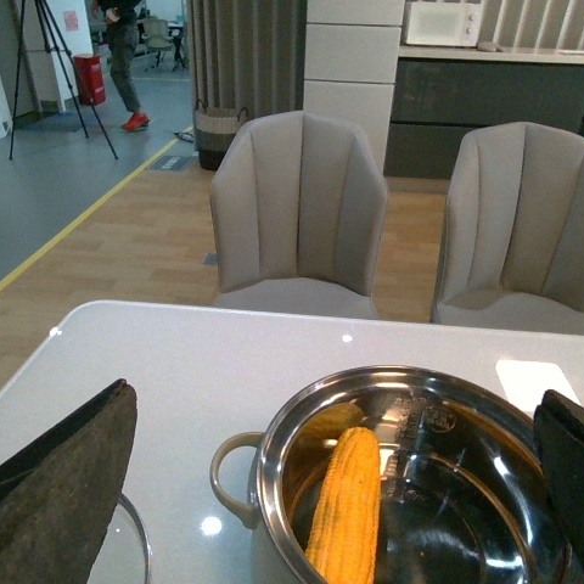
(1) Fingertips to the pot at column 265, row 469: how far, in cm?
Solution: The pot at column 265, row 469 is 28.3cm away.
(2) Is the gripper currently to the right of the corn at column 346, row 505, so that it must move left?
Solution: No
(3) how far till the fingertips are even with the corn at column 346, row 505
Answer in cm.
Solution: Approx. 15.6cm.
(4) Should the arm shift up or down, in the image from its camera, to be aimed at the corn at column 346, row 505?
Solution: Should be down.
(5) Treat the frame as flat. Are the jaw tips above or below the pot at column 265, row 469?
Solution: In the frame, the jaw tips are above the pot at column 265, row 469.
